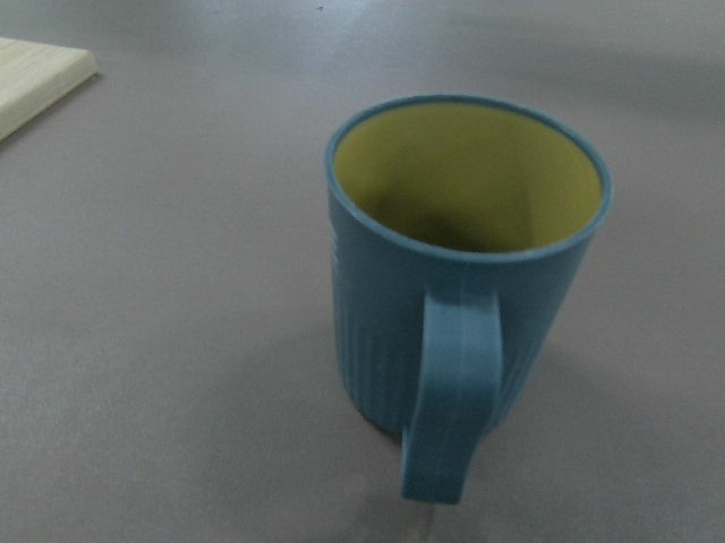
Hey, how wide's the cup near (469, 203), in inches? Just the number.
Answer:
3.0
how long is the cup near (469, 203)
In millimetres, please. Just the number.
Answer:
119
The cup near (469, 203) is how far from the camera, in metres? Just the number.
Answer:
0.201
